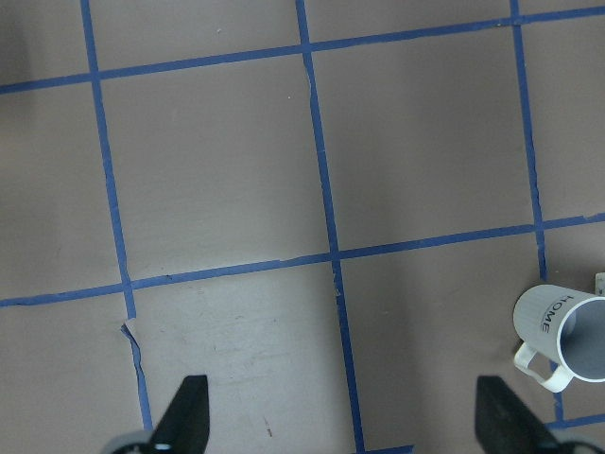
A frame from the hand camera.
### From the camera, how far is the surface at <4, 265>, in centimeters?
The depth is 49.9 cm.

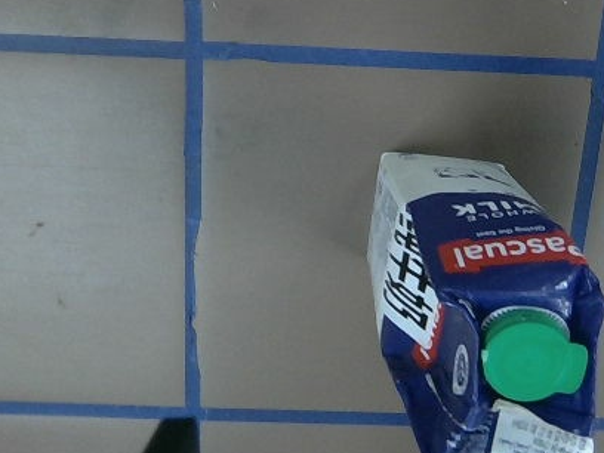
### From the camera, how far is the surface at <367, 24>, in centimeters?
The depth is 38.1 cm.

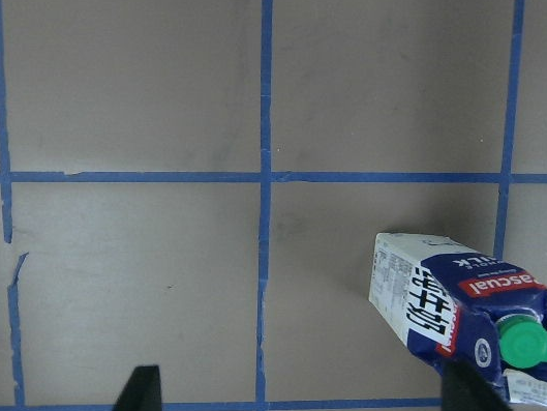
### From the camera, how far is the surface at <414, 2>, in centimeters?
The depth is 44.2 cm.

